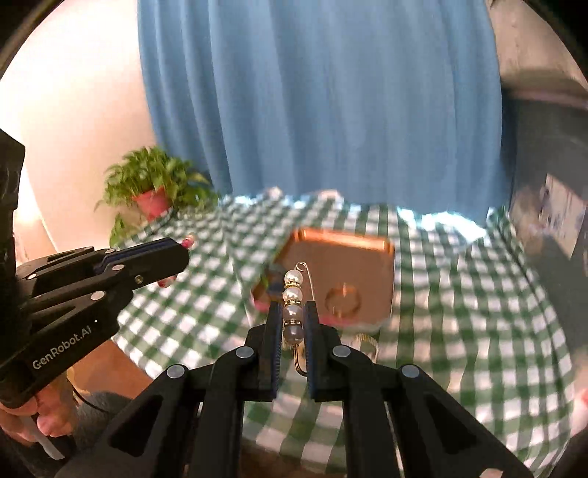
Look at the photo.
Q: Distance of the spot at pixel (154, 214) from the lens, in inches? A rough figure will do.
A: ~28 in
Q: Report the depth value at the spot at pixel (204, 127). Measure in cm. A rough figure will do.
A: ~67 cm
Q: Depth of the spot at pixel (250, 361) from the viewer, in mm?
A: ~71 mm
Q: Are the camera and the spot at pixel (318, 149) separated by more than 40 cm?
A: Yes
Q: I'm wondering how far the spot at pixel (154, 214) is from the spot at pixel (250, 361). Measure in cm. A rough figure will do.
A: ~83 cm
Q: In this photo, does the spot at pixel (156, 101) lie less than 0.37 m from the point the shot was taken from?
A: No
